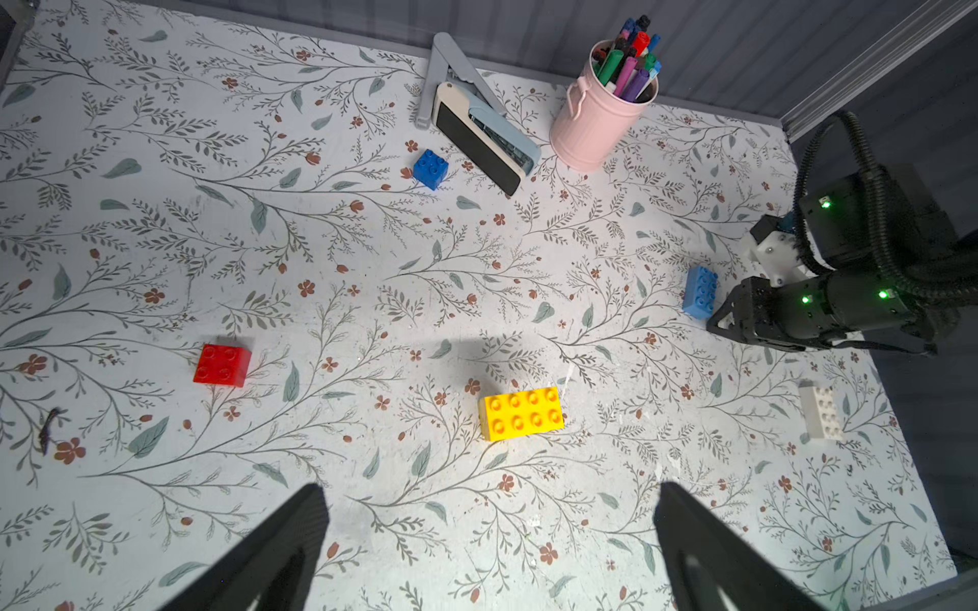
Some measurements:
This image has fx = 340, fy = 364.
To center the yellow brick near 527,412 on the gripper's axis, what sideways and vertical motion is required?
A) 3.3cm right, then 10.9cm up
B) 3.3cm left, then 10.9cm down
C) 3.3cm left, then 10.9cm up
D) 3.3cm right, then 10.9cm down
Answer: D
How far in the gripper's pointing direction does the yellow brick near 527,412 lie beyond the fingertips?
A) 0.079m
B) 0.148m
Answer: B
